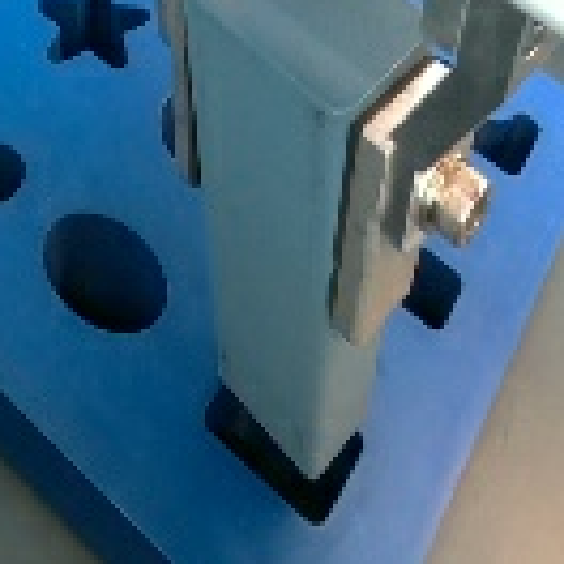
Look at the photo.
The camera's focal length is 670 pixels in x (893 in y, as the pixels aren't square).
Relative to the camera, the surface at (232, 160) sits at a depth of 13.7 centimetres.
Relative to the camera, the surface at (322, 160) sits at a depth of 11.6 centimetres.
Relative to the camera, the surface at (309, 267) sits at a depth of 13.5 centimetres.
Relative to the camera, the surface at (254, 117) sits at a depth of 12.4 centimetres.
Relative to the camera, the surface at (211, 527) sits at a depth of 18.1 centimetres.
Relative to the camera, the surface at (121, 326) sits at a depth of 26.1 centimetres.
